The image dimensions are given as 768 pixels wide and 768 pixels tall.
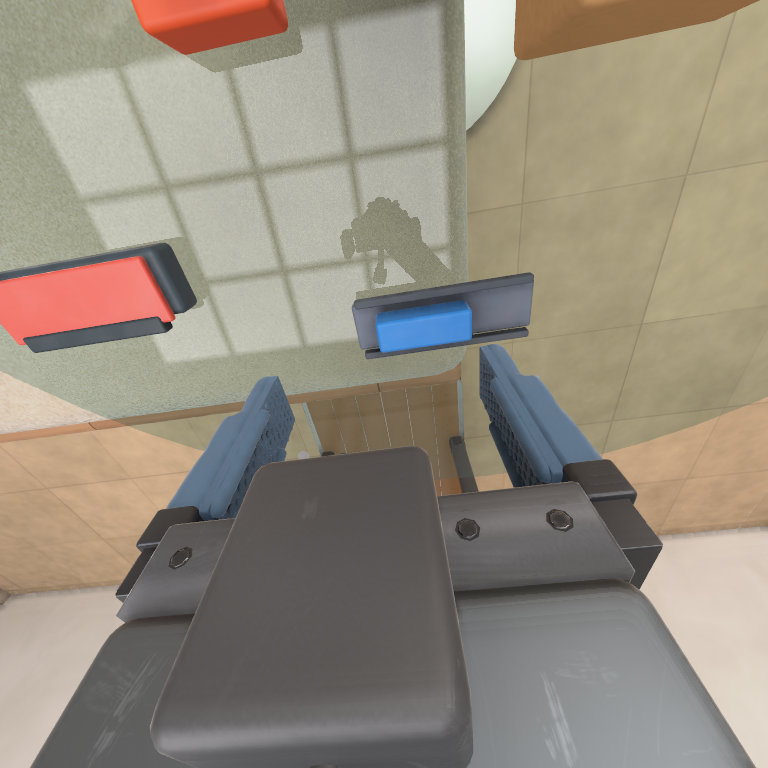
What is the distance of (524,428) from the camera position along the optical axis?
9.9 centimetres

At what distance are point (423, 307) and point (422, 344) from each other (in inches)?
1.45

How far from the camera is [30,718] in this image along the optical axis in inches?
63.84

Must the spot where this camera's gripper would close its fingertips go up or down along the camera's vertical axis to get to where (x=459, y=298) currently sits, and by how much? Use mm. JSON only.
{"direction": "up", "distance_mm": 85}

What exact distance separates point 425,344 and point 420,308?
3.6 centimetres

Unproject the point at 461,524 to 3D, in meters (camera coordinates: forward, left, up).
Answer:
(0.065, -0.016, -0.028)

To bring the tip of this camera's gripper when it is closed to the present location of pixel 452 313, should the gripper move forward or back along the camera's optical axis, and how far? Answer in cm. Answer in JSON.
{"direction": "forward", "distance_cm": 13.6}

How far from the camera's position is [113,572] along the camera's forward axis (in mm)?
2055

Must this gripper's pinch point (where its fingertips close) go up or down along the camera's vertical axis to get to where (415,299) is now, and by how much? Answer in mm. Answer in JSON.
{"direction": "up", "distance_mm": 81}

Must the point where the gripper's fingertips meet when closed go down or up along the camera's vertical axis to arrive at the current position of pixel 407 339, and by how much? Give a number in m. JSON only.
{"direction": "up", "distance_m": 0.043}

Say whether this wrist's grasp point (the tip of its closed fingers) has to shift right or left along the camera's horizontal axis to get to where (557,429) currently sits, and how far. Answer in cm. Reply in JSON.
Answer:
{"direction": "right", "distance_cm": 5.3}

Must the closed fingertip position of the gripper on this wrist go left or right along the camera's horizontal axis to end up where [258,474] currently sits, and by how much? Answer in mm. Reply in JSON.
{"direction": "left", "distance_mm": 20}

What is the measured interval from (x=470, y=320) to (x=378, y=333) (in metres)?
0.09

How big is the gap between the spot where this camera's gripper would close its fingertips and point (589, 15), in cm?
21.3

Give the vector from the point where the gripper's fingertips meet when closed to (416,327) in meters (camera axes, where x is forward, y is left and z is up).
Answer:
(0.142, -0.032, 0.053)

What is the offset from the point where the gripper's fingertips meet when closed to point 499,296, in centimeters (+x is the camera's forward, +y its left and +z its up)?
(15.9, -11.5, 8.7)

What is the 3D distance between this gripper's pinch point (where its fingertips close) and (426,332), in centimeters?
15.9

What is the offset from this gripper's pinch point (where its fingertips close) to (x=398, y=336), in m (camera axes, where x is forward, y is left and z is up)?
(0.147, -0.015, 0.046)

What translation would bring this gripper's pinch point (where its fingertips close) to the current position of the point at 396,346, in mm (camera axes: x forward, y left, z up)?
(153, -14, 37)

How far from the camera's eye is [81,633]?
6.310ft
